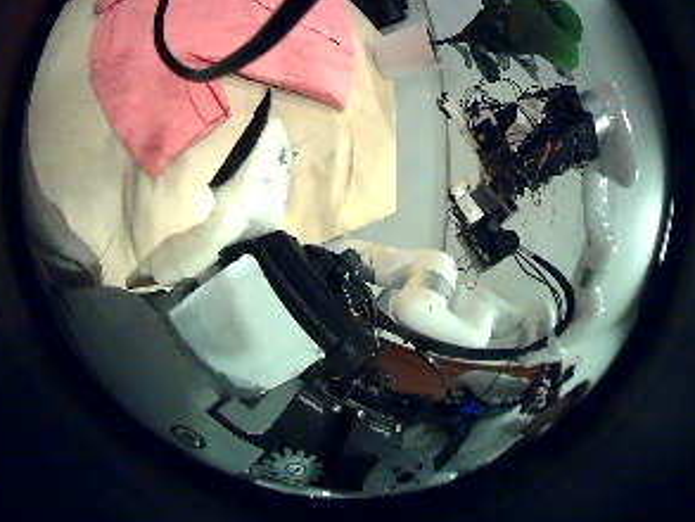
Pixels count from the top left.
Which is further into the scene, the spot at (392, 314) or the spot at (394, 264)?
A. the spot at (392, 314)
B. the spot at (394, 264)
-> B
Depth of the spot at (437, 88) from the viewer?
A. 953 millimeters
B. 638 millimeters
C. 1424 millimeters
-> B
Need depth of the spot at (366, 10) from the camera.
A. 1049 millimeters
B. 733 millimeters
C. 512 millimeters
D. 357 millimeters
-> D
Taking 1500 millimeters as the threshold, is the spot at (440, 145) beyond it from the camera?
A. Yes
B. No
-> B
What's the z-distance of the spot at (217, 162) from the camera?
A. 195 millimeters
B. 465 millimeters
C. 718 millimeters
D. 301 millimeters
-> A
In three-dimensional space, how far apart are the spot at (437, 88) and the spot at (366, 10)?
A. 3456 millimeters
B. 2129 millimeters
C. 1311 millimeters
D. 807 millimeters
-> D
